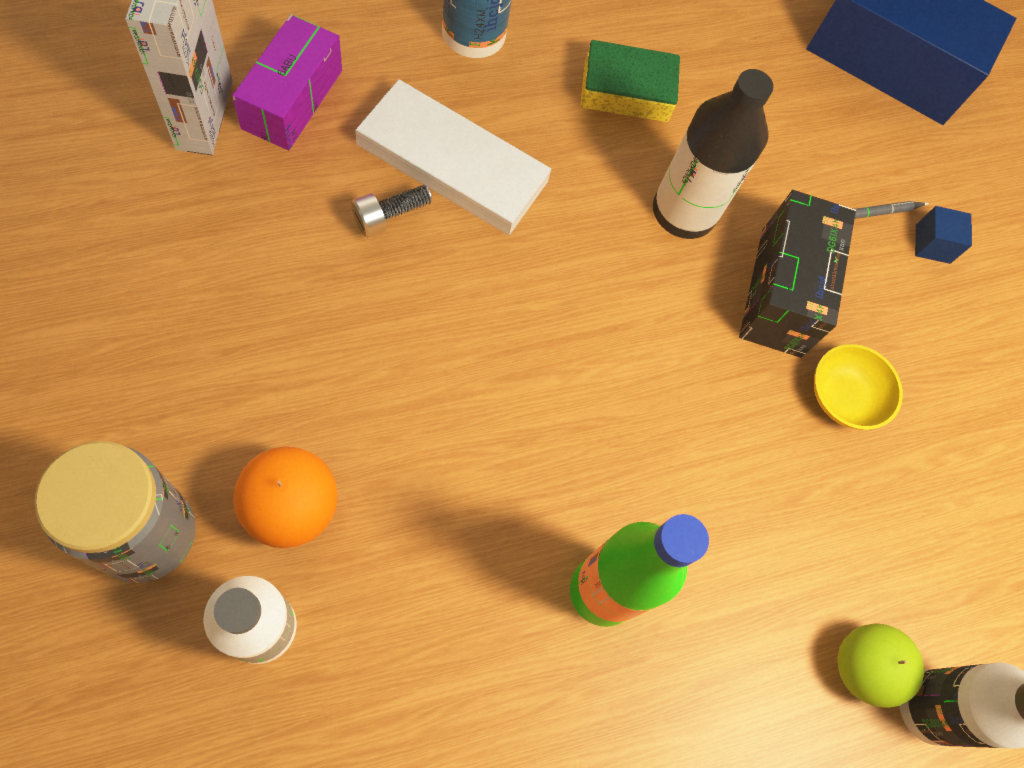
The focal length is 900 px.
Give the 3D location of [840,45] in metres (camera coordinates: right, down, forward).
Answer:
(0.357, -0.368, 0.977)

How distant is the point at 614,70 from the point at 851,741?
665 mm

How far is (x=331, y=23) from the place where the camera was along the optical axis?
0.941 meters

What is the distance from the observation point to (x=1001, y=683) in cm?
65.8

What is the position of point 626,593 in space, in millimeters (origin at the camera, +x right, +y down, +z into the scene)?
(79, 145, 621)

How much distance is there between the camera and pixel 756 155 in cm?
77.9

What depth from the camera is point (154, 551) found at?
0.658 metres

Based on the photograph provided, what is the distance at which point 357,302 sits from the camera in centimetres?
83.2

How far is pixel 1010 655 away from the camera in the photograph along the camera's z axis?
0.788m

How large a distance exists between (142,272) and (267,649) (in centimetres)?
37.4

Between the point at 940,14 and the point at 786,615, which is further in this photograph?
the point at 940,14

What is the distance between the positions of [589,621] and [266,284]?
0.418 meters

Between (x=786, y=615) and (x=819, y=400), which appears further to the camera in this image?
(x=819, y=400)

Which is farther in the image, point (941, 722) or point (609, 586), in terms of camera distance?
point (941, 722)

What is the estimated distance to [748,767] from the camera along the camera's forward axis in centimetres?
72.8

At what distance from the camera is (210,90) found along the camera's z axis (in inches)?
32.73

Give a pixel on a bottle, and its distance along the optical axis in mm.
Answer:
[637,569], 601 mm

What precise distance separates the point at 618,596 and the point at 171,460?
394mm
